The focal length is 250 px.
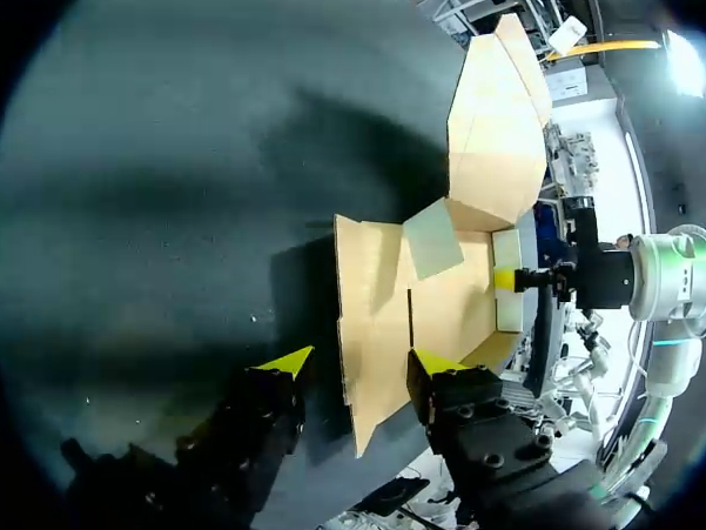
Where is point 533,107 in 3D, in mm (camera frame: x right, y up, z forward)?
(184, 161, 164)

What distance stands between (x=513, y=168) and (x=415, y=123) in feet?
0.337

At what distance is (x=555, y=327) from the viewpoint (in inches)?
41.92

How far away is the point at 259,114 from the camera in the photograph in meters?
0.108

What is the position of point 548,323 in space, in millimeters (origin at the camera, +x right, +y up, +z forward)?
(980, -307, 945)

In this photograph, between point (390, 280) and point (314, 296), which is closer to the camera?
point (314, 296)

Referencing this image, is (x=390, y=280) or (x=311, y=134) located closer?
(x=311, y=134)

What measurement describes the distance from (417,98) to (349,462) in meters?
0.323

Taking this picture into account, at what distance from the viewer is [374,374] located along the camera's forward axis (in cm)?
14.6

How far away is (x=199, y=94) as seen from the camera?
85mm

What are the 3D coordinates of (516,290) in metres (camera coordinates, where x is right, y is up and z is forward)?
(0.196, -0.032, 0.252)

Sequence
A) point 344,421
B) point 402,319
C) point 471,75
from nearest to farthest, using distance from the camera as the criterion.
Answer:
point 471,75
point 344,421
point 402,319

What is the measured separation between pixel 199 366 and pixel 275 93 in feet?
0.479

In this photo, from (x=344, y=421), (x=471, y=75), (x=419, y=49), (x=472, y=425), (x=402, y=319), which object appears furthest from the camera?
(x=419, y=49)

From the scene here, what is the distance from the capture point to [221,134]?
3.77 inches

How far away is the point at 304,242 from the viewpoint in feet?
0.410

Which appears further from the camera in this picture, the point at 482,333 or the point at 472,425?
the point at 482,333

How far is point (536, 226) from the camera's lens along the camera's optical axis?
3323mm

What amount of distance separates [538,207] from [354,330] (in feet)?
14.815

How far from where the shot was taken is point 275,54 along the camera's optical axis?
0.360 feet

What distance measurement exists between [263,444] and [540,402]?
6.763ft

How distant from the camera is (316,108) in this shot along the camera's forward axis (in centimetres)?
13.0

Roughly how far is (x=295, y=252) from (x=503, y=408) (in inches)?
4.42
